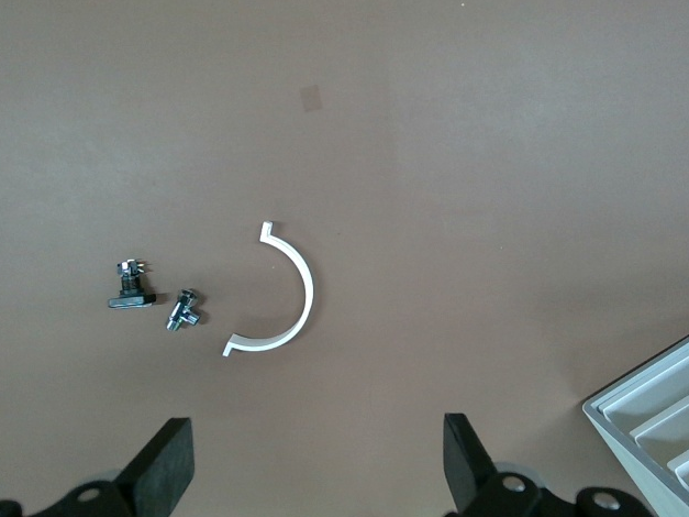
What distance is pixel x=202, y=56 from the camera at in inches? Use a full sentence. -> Seen from the camera, pixel x=202, y=56 lies at a depth of 21.0 inches.
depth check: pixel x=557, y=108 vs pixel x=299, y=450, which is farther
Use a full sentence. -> Between pixel x=557, y=108 and pixel x=299, y=450, the object deeper in the scene is pixel x=299, y=450.
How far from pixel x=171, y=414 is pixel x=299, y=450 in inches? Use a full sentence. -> A string stretched from pixel x=299, y=450 to pixel x=171, y=414 would measure 7.6 inches.
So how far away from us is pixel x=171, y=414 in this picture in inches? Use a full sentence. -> Pixel x=171, y=414 lies at roughly 24.1 inches from the camera.
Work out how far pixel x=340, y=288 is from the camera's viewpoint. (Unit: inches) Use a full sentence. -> The z-distance from the camera to pixel x=340, y=288 is 22.6 inches.
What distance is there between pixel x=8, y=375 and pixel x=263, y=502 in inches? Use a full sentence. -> The direct distance between pixel x=8, y=375 and pixel x=263, y=502 works out to 16.3 inches.
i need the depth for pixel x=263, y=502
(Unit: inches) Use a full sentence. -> The camera depth at pixel x=263, y=502 is 24.8 inches.
